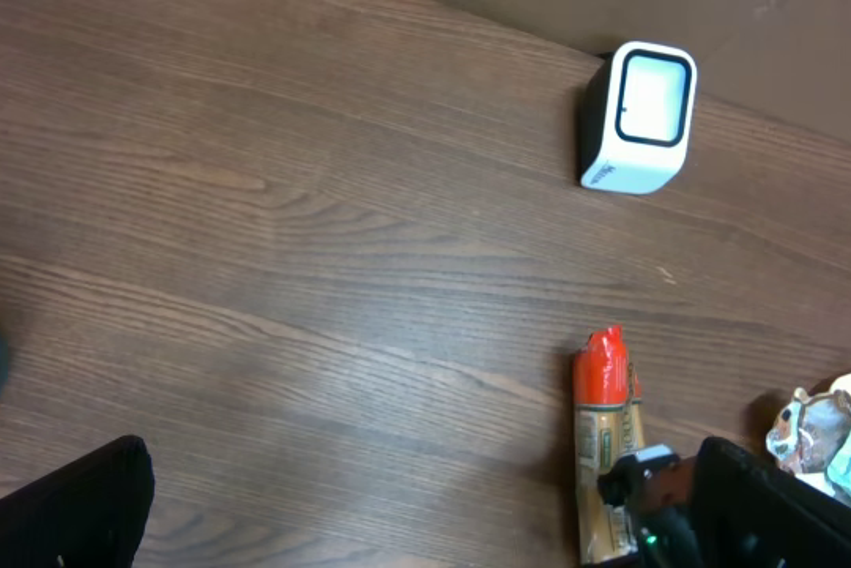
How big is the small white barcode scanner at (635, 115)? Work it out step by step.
Physical size ≈ 13.8 cm
Endpoints: (625, 191), (645, 43)
Size in pixels = √((645 − 625)² + (191 − 43)²) = 149 px
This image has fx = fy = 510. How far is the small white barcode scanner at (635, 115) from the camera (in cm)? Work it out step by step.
Distance = focal length × physical size ÷ size in pixels = 510 × 13.8 ÷ 149 = 47.2 cm
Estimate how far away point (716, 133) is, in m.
0.581
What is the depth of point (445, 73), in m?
0.529
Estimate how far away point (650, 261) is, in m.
0.527
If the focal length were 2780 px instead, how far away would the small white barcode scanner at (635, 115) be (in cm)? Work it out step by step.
Distance = focal length × physical size ÷ size in pixels = 2780 × 13.8 ÷ 149 = 257.5 cm
